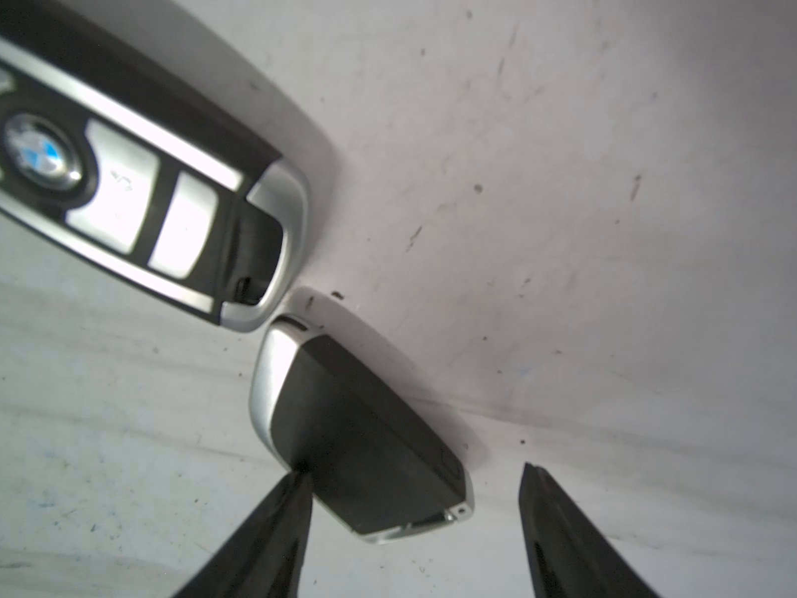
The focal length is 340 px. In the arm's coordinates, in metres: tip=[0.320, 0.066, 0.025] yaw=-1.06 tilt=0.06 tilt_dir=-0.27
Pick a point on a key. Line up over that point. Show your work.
Key: pixel (350, 413)
Spot straight below the gripper: (415, 488)
Offset right in the image ≈ -0.017 m
Offset up in the image ≈ 0.025 m
Image right, in the arm's axes = (cos(yaw), sin(yaw)) = (cos(-1.06), sin(-1.06)) = (0.489, -0.872)
Image up, in the arm's axes = (-sin(yaw), cos(yaw)) = (0.872, 0.489)
Move = offset right × image right + offset up × image up = -0.017 × (0.489, -0.872) + 0.025 × (0.872, 0.489) = (0.013, 0.027) m
Goal = tip + move = (0.320, 0.066) + (0.013, 0.027) = (0.333, 0.093) m
Distance to move = √(0.013² + 0.027²) = 0.030 m
Already lined up (within 0.02 m)? 0.030 ≥ 0.02, so no
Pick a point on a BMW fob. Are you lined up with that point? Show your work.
BMW fob: pixel (102, 171)
Spot straight below the gripper: (415, 488)
Offset right in the image ≈ -0.056 m
Offset up in the image ≈ 0.081 m
Image right, in the arm's axes = (cos(yaw), sin(yaw)) = (cos(-1.06), sin(-1.06)) = (0.489, -0.872)
Image up, in the arm's axes = (-sin(yaw), cos(yaw)) = (0.872, 0.489)
Move = offset right × image right + offset up × image up = -0.056 × (0.489, -0.872) + 0.081 × (0.872, 0.489) = (0.043, 0.088) m
Goal = tip + move = (0.320, 0.066) + (0.043, 0.088) = (0.363, 0.154) m
Distance to move = √(0.043² + 0.088²) = 0.098 m
Lined up (within 0.02 m)? 0.098 ≥ 0.02, so no
